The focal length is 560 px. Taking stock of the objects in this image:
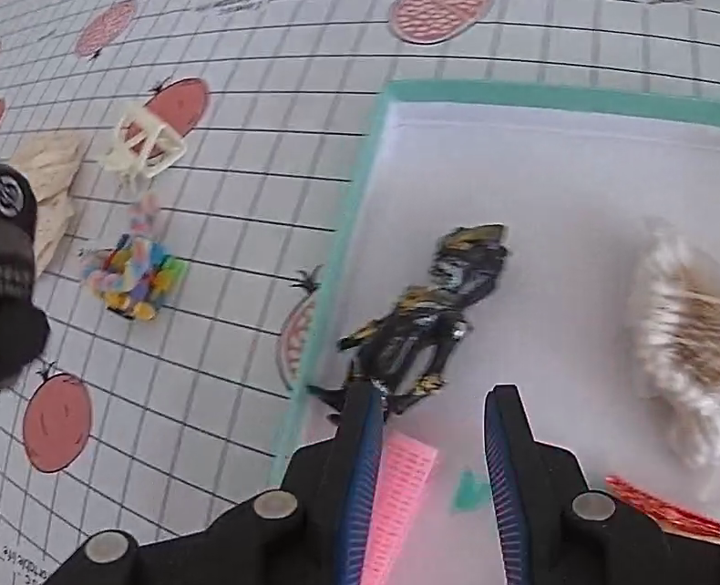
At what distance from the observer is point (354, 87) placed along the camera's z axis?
29.7cm

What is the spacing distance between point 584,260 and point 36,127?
426 mm

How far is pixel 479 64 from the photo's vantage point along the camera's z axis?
0.276 m

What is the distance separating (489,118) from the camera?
9.93 inches

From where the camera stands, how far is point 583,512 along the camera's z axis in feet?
0.241

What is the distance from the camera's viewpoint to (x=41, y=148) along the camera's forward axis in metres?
0.338

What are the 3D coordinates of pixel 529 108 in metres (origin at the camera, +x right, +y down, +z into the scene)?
(0.078, -0.085, 0.242)

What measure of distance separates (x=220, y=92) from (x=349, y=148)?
10.9 centimetres

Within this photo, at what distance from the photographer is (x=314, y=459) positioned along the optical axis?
0.097m

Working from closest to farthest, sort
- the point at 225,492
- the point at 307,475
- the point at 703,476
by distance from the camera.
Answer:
the point at 307,475, the point at 703,476, the point at 225,492

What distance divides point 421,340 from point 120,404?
172 mm

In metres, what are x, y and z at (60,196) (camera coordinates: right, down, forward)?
(-0.199, -0.059, 0.327)

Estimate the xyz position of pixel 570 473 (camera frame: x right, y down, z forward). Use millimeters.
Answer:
(34, 31, 85)

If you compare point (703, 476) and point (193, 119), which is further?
point (193, 119)

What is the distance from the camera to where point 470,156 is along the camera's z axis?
0.827 feet

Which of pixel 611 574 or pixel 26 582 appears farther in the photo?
pixel 26 582

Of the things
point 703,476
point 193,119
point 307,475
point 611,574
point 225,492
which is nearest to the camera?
point 611,574

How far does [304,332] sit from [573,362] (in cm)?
12.0

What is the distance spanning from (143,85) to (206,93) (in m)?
0.066

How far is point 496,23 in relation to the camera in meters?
0.281

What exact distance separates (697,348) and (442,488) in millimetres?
112

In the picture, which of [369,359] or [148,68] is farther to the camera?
[148,68]

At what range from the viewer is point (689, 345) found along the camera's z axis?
17.2cm
